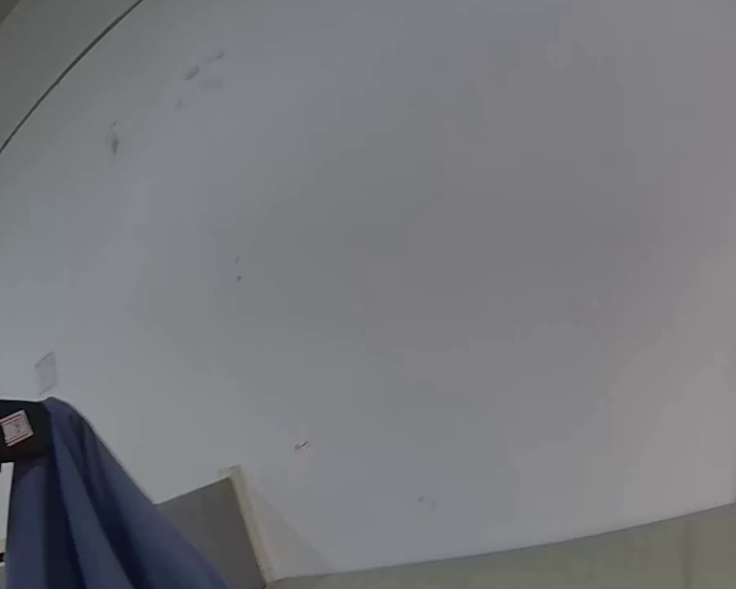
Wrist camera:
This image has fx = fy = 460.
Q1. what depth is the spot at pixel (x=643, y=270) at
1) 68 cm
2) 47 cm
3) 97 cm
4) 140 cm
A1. 3)

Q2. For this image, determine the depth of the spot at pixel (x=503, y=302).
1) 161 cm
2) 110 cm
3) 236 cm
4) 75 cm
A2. 2)

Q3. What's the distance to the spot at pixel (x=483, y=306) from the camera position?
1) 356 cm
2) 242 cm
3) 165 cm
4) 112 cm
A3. 4)

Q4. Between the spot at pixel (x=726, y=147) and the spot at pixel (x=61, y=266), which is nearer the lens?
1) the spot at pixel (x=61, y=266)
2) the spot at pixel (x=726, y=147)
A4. 2)

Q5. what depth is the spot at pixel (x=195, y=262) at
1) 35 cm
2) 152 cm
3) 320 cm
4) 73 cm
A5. 2)

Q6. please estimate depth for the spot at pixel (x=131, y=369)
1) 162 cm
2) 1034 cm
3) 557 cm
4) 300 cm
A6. 1)

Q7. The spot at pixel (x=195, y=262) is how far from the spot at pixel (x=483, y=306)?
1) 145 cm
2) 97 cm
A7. 2)

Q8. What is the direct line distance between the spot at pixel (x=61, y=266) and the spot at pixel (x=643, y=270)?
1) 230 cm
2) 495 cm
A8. 1)

